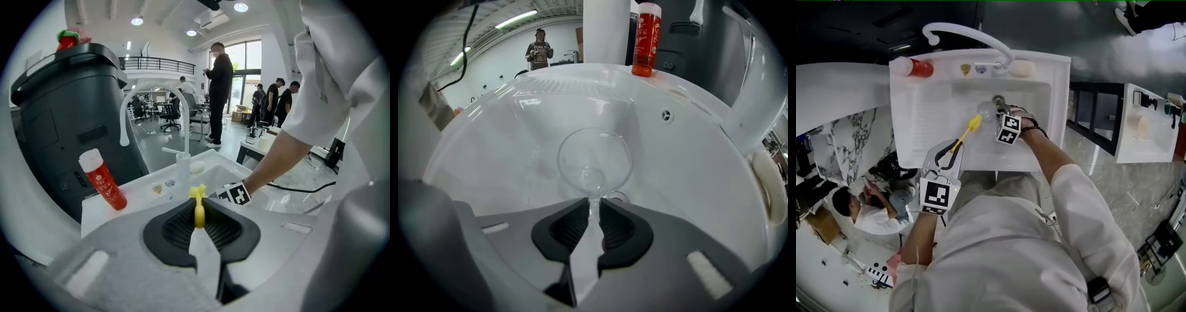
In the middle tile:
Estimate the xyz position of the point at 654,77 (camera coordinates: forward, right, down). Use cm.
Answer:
(18.6, 16.5, -21.3)

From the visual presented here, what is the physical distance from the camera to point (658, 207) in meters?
0.124

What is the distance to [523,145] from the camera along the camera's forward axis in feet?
0.599

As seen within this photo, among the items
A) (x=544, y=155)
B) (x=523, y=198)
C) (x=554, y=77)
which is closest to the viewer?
(x=523, y=198)

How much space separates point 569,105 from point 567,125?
0.050m

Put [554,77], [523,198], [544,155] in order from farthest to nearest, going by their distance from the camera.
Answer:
[554,77] > [544,155] > [523,198]

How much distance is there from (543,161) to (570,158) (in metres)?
0.059

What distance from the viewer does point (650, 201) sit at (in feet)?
0.458

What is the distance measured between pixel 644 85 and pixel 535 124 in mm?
266

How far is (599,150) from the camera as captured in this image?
20.2 centimetres

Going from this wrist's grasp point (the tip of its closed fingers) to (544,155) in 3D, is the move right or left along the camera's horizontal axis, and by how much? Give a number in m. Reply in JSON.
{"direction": "left", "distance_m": 0.106}

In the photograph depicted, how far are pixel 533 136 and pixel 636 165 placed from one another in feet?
0.801

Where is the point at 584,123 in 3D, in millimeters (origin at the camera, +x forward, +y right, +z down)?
(209, -26, -71)

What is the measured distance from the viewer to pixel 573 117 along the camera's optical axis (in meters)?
0.204

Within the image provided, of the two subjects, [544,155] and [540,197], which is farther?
[544,155]

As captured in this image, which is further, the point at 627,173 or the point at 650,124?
the point at 627,173

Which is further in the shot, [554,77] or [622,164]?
[554,77]

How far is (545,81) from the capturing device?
0.822ft

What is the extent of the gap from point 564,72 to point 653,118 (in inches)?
14.01

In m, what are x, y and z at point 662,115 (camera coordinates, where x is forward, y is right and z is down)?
(0.130, 0.115, -0.066)

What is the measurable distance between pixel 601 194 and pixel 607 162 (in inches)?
2.66

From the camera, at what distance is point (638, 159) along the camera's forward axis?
0.186 meters

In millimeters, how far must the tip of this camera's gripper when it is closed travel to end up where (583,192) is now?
65

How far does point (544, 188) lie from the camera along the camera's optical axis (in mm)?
162

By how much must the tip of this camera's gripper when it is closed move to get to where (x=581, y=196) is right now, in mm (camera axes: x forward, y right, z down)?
(56, -19, 28)

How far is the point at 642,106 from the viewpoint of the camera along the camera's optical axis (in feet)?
0.576

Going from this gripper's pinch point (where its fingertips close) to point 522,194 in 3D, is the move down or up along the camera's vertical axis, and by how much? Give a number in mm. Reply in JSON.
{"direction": "down", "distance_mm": 29}
